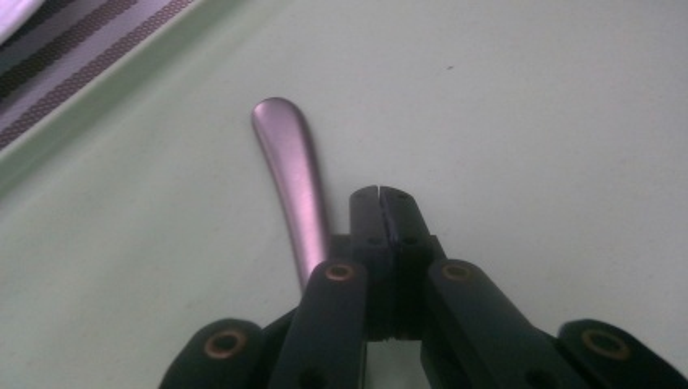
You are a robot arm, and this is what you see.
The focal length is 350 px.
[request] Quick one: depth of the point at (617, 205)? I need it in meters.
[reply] about 0.125 m
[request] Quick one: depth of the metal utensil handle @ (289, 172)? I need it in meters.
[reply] about 0.123 m
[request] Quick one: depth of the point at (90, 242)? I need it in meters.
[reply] about 0.112 m
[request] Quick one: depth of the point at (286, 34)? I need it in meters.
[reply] about 0.147 m
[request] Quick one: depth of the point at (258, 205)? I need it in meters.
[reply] about 0.119 m
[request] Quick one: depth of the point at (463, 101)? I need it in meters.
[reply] about 0.138 m
